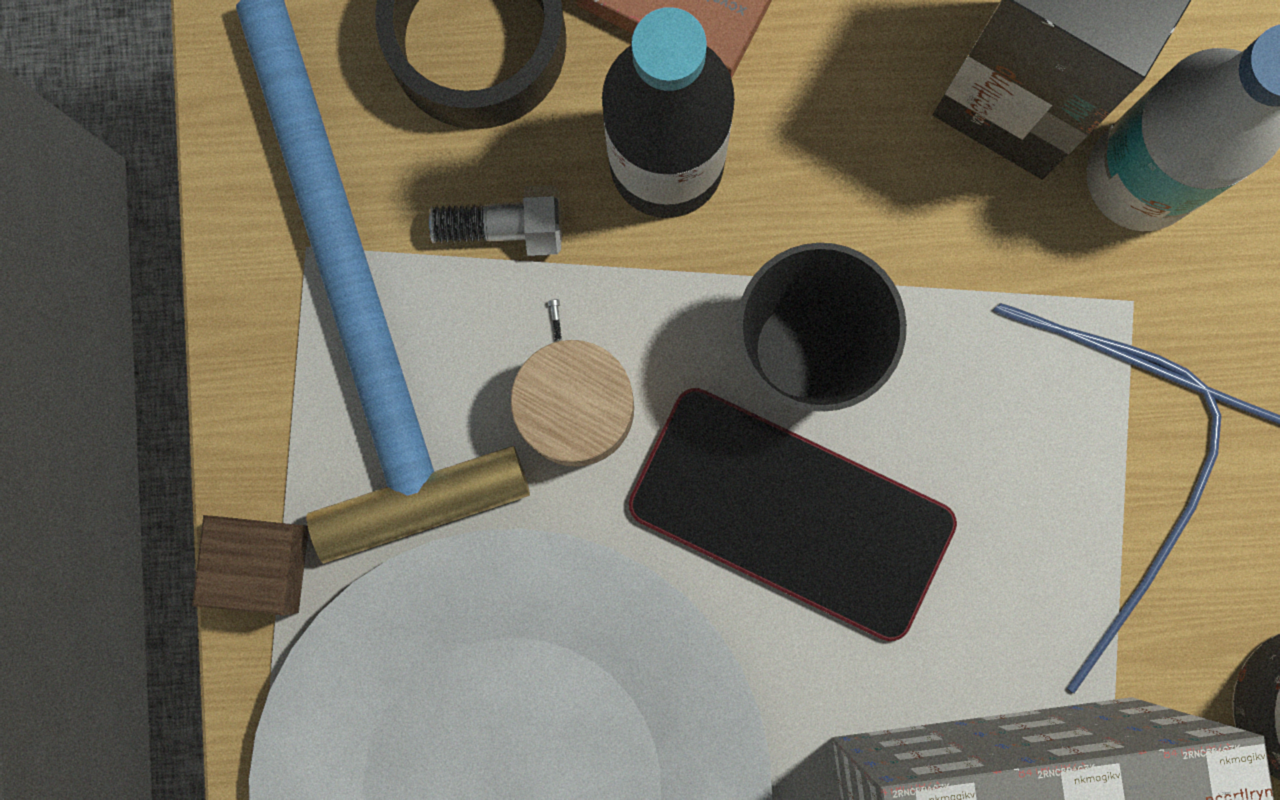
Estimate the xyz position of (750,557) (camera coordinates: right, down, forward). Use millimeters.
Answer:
(56, 80, 980)

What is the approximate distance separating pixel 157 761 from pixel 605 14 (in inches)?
40.37

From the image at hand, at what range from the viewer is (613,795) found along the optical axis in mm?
975

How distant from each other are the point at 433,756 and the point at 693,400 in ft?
0.73

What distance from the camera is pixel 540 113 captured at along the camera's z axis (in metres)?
1.01

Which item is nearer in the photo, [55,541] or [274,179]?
[274,179]

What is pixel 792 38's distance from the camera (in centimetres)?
101.1

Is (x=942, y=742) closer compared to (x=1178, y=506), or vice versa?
(x=942, y=742)

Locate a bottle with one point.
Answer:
[667, 116]

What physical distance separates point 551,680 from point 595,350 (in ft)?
0.56

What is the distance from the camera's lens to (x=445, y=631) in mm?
979

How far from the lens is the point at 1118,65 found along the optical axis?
2.604 feet

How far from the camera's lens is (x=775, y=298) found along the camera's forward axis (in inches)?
37.99

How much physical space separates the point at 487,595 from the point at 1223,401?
0.39 metres

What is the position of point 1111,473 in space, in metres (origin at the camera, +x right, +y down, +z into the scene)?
(0.242, 0.038, 0.989)

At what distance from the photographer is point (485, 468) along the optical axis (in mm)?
968

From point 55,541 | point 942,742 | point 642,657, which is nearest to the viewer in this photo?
point 942,742

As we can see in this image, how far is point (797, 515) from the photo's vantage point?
3.219ft
